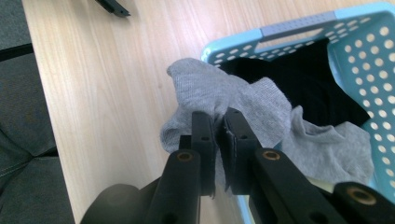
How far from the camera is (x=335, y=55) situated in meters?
0.28

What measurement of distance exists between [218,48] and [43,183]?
0.38 m

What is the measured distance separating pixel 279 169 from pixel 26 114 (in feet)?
1.41

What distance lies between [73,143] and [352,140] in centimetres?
35.2

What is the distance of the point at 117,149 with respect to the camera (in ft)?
0.88

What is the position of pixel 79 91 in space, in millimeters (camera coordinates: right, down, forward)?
(-158, -27, 272)

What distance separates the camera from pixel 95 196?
0.26 m

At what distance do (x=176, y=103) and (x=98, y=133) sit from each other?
111 millimetres

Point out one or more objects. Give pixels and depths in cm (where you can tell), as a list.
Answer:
- light-blue perforated basket [364, 56]: 24.7 cm
- bench [107, 93]: 27.2 cm
- grey sock [242, 107]

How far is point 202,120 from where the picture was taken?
9.7 centimetres

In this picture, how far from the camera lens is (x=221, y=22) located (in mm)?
285

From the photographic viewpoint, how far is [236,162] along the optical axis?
7.8 cm

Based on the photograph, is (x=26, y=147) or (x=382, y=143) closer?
(x=382, y=143)

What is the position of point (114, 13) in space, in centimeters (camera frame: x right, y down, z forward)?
(-11.1, -13.1, 26.8)

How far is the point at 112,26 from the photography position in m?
0.28

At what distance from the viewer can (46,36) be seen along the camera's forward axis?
27.7cm

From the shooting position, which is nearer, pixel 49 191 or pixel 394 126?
pixel 394 126

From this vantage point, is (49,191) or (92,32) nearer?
(92,32)
